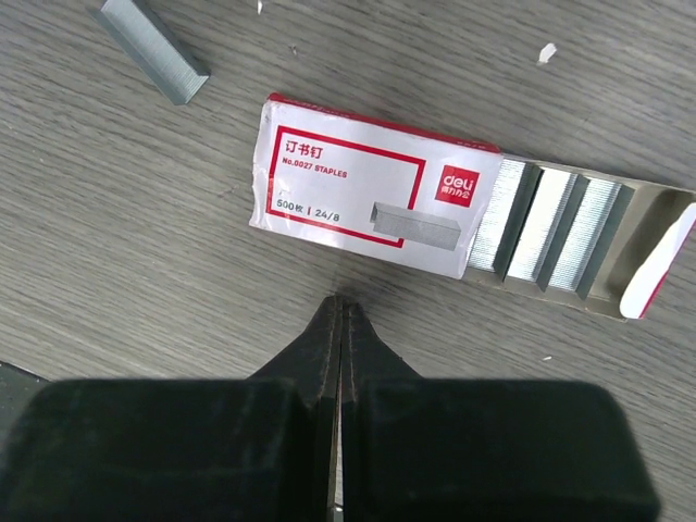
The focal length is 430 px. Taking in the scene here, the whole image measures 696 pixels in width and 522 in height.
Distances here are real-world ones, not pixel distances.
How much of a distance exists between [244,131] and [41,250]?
3.83 inches

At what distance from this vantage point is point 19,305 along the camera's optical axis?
174mm

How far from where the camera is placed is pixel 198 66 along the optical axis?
0.417 feet

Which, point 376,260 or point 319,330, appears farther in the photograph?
point 376,260

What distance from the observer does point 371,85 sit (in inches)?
4.83

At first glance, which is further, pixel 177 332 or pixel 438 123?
pixel 177 332

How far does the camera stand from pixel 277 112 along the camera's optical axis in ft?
0.386

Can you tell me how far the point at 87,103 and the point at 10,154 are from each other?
3.9 centimetres

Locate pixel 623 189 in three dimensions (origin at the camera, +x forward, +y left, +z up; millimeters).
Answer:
(120, -78, 20)

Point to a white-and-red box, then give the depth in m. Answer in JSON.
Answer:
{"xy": [370, 190], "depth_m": 0.121}

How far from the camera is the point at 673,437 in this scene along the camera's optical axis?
0.150 meters

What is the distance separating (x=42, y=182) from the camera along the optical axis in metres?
0.151

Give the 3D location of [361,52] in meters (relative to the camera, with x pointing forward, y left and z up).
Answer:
(0.120, -0.003, 0.059)

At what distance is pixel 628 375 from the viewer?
0.144 m

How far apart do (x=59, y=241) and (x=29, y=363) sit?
2.61 inches

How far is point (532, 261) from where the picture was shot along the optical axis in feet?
0.436

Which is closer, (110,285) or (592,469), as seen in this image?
(592,469)

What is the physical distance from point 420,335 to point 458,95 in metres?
0.080
